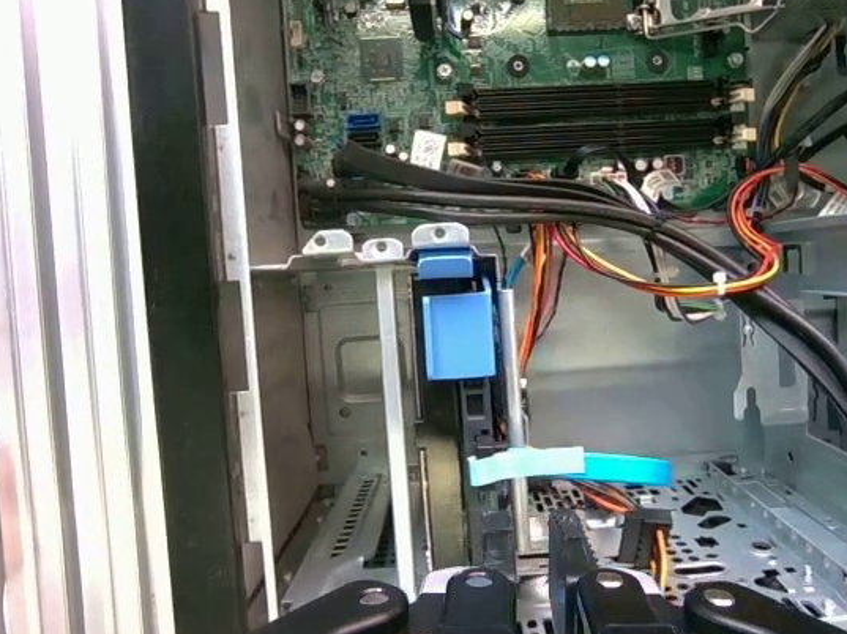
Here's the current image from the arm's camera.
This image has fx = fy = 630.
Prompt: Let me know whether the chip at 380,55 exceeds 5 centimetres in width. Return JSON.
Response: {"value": false}

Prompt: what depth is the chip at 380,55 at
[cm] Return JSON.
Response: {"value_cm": 32.3}

